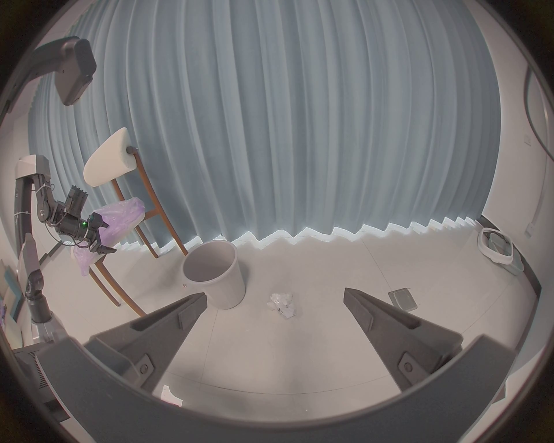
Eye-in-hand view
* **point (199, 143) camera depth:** 59.5 cm
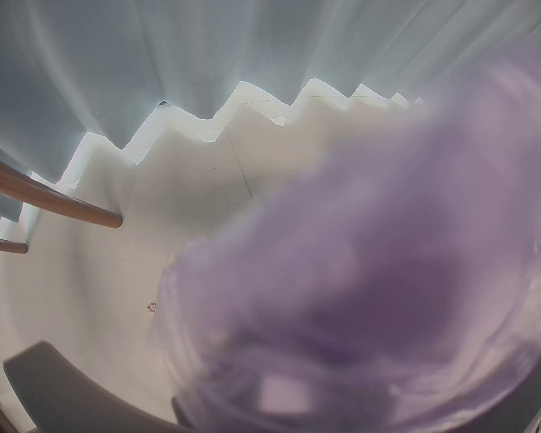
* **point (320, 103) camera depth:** 45.4 cm
